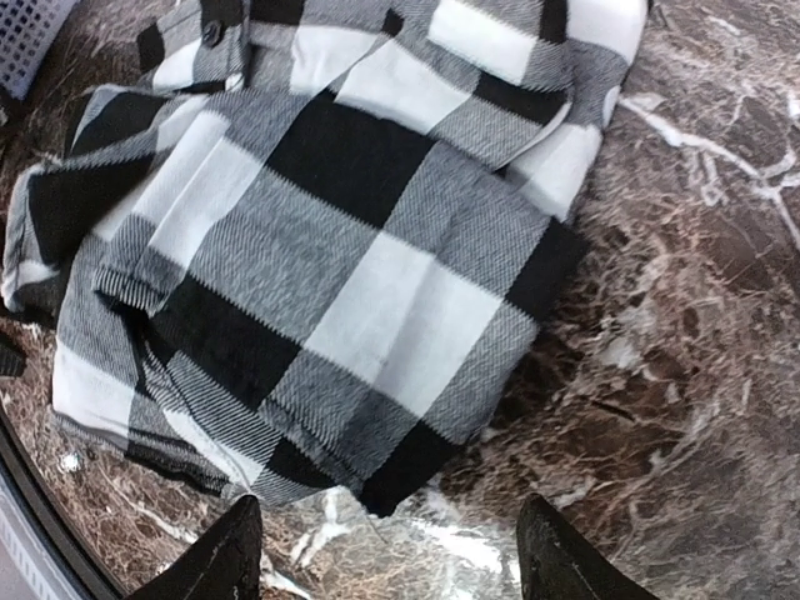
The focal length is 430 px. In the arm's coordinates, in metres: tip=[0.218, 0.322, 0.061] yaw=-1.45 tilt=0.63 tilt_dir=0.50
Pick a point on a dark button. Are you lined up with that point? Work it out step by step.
Dark button: pixel (213, 31)
Where the gripper would land if it went straight down: (409, 492)
Error right in the image: about -0.076 m
Error up in the image: about 0.167 m
Image right, in the arm's axes = (cos(yaw), sin(yaw)) = (cos(-1.45), sin(-1.45)) = (0.121, -0.993)
Image up, in the arm's axes = (-sin(yaw), cos(yaw)) = (0.993, 0.121)
Move = error right * image right + error up * image up = -0.076 * (0.121, -0.993) + 0.167 * (0.993, 0.121) = (0.157, 0.096) m
Target = tip + move = (0.218, 0.322) + (0.157, 0.096) = (0.375, 0.418) m
Length of the move = sqrt(0.157^2 + 0.096^2) = 0.184 m
Lined up (within 0.02 m)? 0.184 >= 0.02, so no
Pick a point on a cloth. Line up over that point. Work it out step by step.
Cloth: pixel (301, 288)
Where the gripper would land if it went straight down: (409, 492)
Error right in the image: about -0.022 m
Error up in the image: about 0.056 m
Image right, in the arm's axes = (cos(yaw), sin(yaw)) = (cos(-1.45), sin(-1.45)) = (0.121, -0.993)
Image up, in the arm's axes = (-sin(yaw), cos(yaw)) = (0.993, 0.121)
Move = error right * image right + error up * image up = -0.022 * (0.121, -0.993) + 0.056 * (0.993, 0.121) = (0.053, 0.029) m
Target = tip + move = (0.218, 0.322) + (0.053, 0.029) = (0.271, 0.351) m
Length of the move = sqrt(0.053^2 + 0.029^2) = 0.060 m
Lined up before the move (within 0.02 m)? 0.060 >= 0.02, so no
